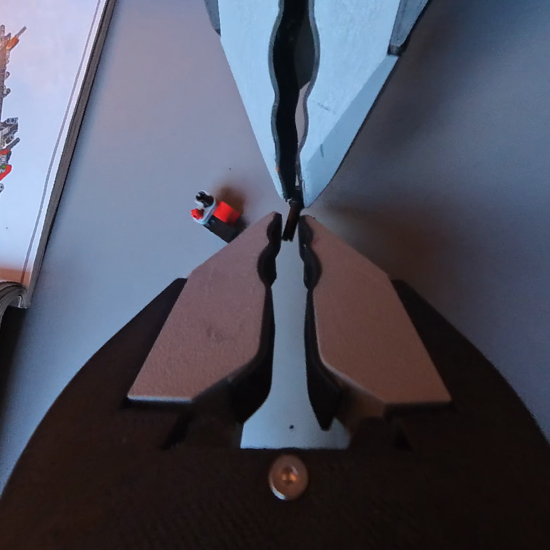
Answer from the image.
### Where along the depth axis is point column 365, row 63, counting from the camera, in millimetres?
90 millimetres.

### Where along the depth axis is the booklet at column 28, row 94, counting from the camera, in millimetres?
232 millimetres.

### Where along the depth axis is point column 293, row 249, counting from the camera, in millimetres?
162 millimetres.

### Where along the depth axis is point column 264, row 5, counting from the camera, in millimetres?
95 millimetres.

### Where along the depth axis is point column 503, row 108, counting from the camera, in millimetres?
138 millimetres.

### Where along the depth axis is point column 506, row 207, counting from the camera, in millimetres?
134 millimetres.

